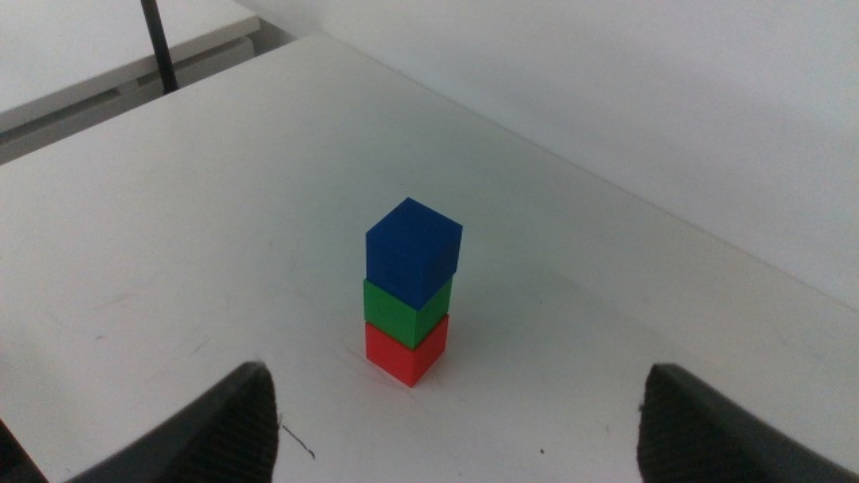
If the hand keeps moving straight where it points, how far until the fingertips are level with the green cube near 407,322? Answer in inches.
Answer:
12.2 inches.
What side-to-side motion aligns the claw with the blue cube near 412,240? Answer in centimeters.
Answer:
1.8 centimeters left.
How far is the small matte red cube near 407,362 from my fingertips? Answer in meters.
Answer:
0.377 meters.
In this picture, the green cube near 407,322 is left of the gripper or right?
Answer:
Left.
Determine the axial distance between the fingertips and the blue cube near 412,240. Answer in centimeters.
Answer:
30.0 centimeters.
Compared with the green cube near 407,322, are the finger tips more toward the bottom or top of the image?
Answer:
Bottom.
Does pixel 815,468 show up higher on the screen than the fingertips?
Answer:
No.
